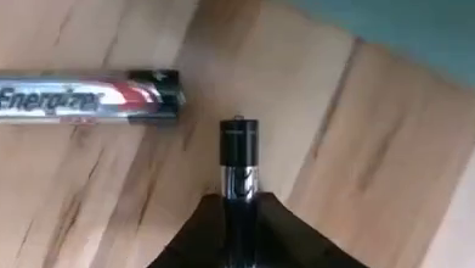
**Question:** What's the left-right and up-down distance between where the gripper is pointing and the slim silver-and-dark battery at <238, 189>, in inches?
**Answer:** left 0.1 inches, up 0.6 inches

